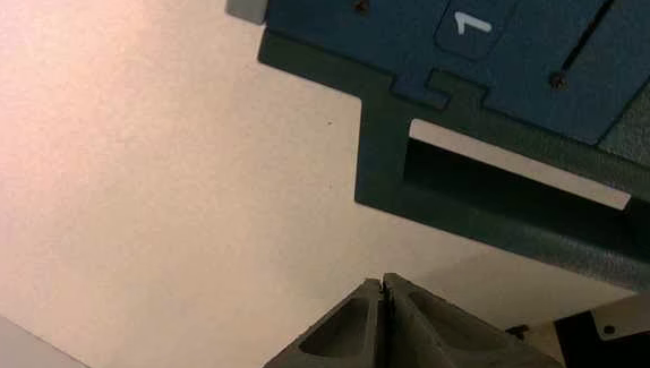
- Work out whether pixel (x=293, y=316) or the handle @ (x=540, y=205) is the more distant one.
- pixel (x=293, y=316)
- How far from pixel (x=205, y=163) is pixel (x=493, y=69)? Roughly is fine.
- 18 centimetres
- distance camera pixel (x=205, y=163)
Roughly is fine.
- 28 centimetres
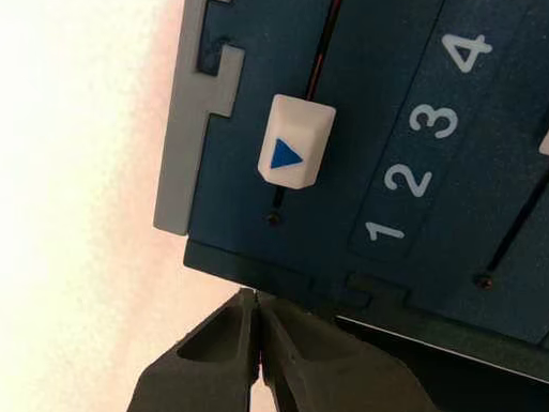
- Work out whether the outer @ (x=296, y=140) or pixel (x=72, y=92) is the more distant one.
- pixel (x=72, y=92)
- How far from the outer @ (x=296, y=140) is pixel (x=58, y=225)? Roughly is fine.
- 19 centimetres
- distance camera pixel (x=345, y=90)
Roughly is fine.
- 10 centimetres
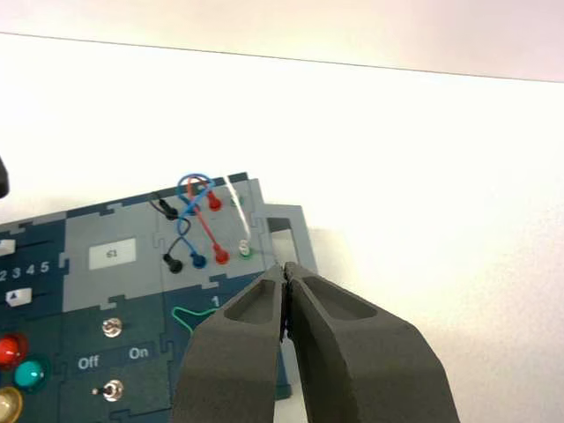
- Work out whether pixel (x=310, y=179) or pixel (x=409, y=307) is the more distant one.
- pixel (x=310, y=179)
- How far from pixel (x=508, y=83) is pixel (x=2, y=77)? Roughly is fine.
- 78 centimetres
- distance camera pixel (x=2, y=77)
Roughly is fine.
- 59 centimetres
